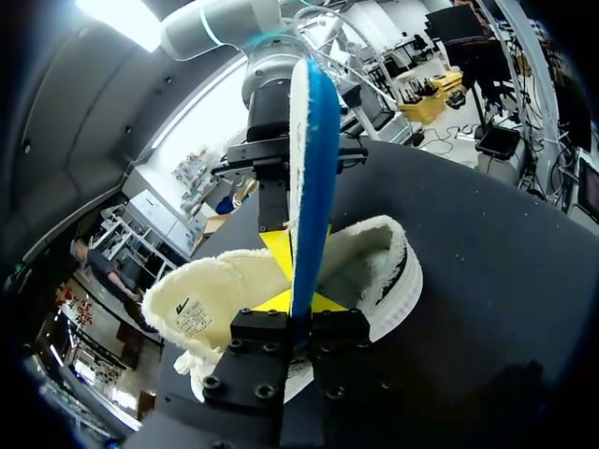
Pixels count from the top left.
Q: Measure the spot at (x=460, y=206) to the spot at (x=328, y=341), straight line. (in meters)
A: Close to 0.168 m.
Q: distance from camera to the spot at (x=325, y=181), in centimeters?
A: Roughly 4.8 cm from the viewpoint.
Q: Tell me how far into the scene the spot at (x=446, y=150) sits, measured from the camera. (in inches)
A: About 46.9 in.
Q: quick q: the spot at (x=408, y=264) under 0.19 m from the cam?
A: Yes.
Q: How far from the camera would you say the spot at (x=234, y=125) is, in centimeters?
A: Looks like 405.7 cm.
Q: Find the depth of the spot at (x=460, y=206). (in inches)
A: 5.6 in or so.
